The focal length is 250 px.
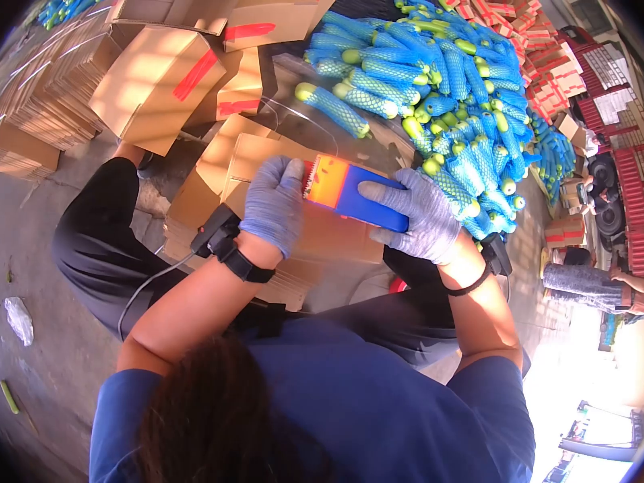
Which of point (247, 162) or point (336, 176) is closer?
point (336, 176)

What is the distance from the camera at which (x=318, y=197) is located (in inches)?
10.89

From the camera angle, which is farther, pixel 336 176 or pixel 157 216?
pixel 157 216

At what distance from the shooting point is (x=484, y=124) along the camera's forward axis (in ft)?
2.62

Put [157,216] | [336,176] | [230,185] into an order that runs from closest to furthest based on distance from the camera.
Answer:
[336,176] < [230,185] < [157,216]

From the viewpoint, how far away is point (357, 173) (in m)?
0.28

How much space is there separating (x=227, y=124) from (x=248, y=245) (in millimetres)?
525

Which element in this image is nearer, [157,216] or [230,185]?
[230,185]

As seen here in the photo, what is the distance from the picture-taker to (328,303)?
76.4 cm

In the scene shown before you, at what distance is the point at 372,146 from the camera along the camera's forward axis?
884 mm

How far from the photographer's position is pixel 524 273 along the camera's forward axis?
1.22m

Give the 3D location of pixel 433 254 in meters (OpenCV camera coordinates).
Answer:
(0.150, 0.017, 0.310)

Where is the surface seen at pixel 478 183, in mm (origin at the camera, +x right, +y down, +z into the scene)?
(638, -242, 841)

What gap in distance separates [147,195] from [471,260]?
828 mm

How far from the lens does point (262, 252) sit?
0.856 ft

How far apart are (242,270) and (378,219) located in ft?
0.56

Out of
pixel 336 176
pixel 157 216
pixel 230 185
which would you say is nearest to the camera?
pixel 336 176

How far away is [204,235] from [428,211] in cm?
27.2

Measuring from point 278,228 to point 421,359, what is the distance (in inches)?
15.62

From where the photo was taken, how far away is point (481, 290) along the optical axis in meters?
0.30

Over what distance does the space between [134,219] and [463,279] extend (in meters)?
0.81

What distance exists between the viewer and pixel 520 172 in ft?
2.81

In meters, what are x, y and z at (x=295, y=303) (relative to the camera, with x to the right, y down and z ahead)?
(-0.075, 0.176, 0.691)
